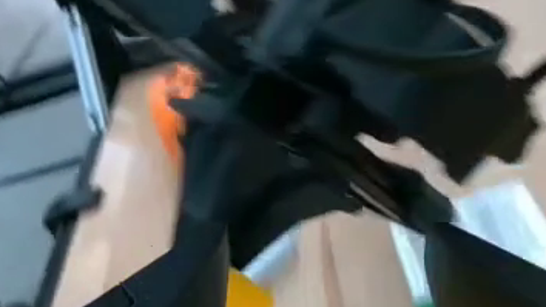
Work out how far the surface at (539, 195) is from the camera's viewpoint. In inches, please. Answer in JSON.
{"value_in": 13.3}
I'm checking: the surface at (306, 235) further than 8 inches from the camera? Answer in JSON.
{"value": true}
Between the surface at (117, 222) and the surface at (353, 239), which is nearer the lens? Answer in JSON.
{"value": "surface at (353, 239)"}
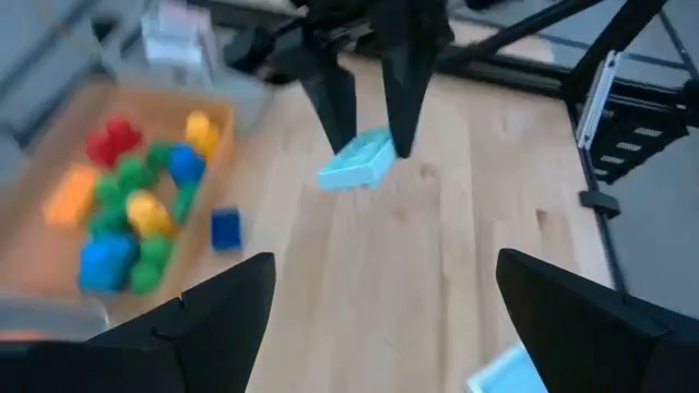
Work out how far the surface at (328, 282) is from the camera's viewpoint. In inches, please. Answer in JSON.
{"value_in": 16.0}
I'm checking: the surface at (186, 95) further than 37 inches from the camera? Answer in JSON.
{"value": false}
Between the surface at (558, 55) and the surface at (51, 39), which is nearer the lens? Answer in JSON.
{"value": "surface at (558, 55)"}
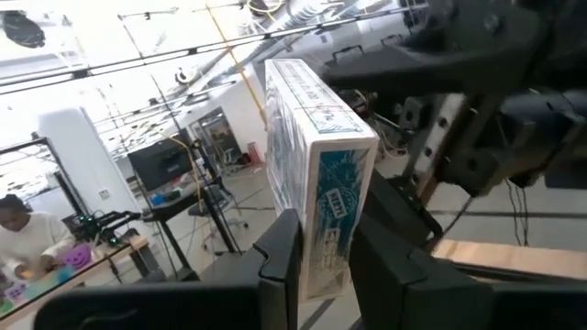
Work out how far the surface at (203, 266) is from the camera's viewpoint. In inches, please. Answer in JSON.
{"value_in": 125.1}
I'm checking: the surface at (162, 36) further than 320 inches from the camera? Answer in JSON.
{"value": false}
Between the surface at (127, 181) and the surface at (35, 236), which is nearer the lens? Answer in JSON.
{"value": "surface at (35, 236)"}
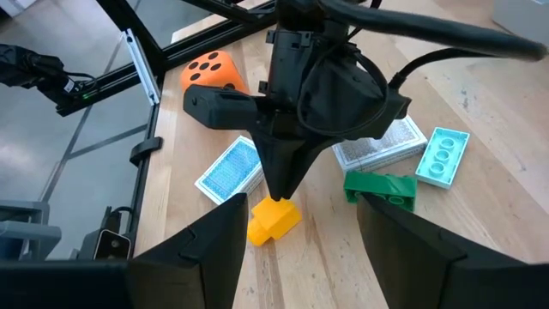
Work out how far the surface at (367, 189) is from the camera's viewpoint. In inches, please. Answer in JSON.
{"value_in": 10.2}
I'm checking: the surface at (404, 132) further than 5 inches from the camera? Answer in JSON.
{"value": true}
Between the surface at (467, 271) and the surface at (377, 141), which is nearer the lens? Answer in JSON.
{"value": "surface at (467, 271)"}
